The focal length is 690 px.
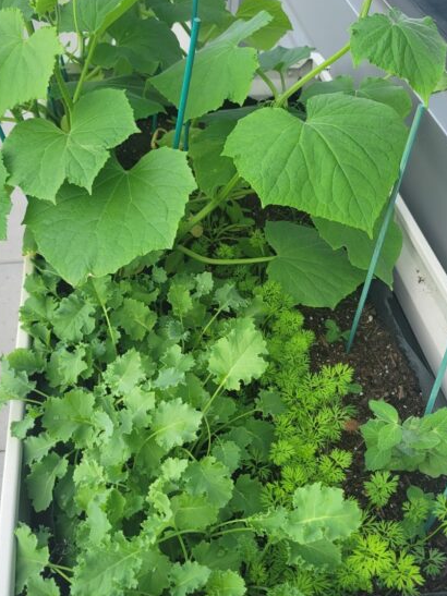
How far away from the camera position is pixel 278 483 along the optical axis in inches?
36.2

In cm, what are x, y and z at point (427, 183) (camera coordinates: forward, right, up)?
(110, 33, 18)

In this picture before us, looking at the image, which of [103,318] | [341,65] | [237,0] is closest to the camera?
[103,318]

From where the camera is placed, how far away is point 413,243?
1.05 meters

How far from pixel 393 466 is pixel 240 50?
570 mm

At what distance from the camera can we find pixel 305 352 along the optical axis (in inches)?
42.3

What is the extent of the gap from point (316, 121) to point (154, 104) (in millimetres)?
281

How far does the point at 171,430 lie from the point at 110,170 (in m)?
0.34

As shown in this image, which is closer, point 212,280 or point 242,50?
point 242,50

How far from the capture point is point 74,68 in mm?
1588

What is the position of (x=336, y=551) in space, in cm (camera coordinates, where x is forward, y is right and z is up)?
(76, 12, -28)

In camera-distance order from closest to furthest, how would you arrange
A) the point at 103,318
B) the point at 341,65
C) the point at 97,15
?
the point at 97,15 → the point at 103,318 → the point at 341,65

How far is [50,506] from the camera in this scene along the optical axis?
91 centimetres

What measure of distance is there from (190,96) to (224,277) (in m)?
0.38

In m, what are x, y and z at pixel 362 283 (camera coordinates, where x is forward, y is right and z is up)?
(1.19, 0.24, 0.02)

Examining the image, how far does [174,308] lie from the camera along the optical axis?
40.8 inches

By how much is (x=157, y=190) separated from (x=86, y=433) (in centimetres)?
32

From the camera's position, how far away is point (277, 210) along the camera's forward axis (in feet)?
4.32

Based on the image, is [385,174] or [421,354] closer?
[385,174]

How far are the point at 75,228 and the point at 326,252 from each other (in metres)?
0.43

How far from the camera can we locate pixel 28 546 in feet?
2.53

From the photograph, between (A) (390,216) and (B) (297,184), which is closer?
(B) (297,184)

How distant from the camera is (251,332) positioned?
2.97ft
